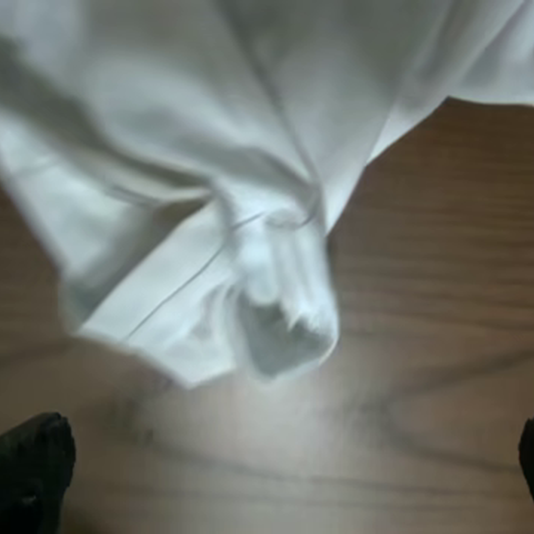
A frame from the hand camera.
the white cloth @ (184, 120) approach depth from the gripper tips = 100 millimeters
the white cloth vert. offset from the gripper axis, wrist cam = 45 millimeters up
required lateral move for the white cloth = left
